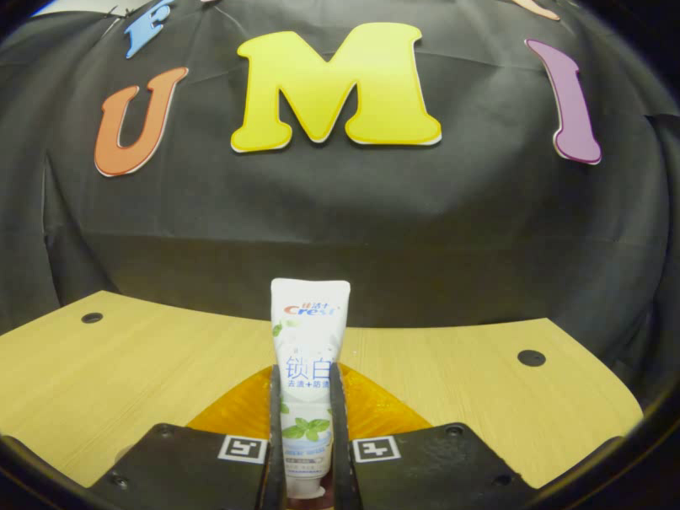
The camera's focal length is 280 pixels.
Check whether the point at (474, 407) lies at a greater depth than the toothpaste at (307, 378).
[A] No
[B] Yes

B

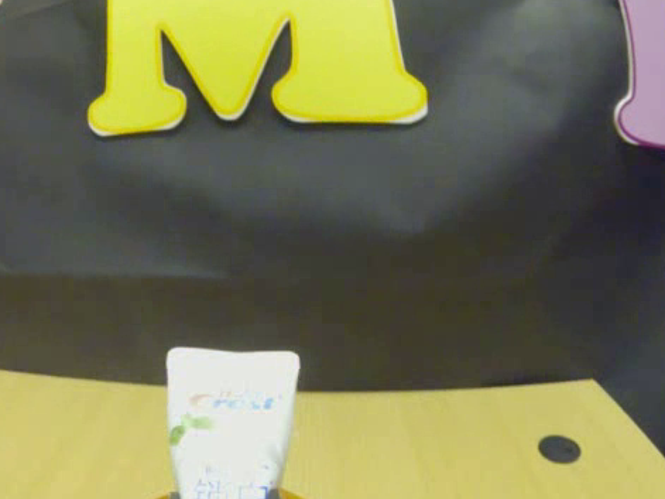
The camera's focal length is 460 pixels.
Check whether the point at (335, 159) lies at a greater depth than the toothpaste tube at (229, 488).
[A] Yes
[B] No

A

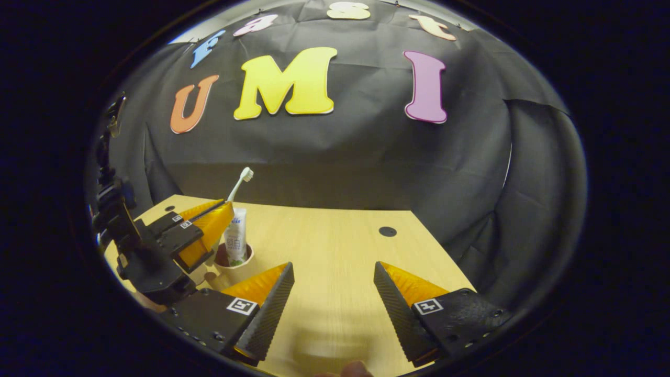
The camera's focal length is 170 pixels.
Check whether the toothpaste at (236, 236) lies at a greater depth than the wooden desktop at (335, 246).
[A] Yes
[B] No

B

